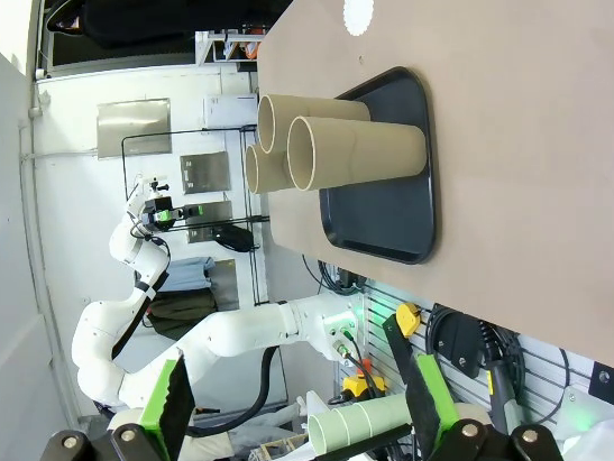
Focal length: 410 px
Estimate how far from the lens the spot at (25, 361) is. 9.2 ft
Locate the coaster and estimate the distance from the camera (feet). (356, 8), 1.9 ft
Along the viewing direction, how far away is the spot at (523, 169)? 1.2 ft
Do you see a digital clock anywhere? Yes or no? no
